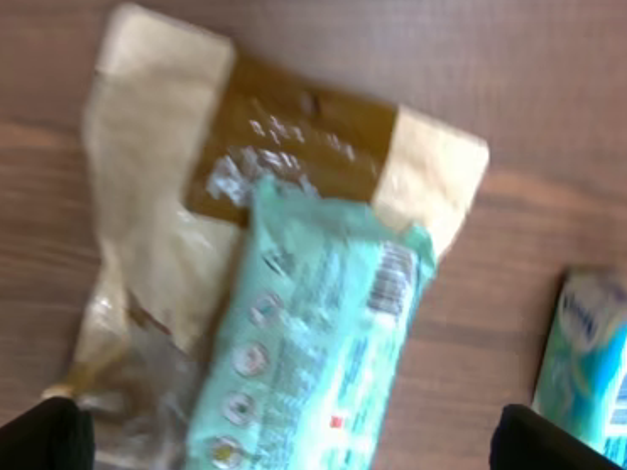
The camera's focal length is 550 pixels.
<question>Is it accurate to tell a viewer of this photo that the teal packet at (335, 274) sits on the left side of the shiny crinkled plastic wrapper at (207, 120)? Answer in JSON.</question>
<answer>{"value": "no"}</answer>
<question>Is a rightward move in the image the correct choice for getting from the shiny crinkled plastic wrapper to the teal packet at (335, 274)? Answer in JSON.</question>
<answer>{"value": "yes"}</answer>
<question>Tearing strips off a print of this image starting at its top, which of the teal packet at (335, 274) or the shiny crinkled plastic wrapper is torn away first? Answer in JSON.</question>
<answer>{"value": "the shiny crinkled plastic wrapper"}</answer>
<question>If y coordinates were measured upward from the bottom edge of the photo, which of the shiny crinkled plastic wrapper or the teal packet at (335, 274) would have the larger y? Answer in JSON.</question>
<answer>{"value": "the shiny crinkled plastic wrapper"}</answer>
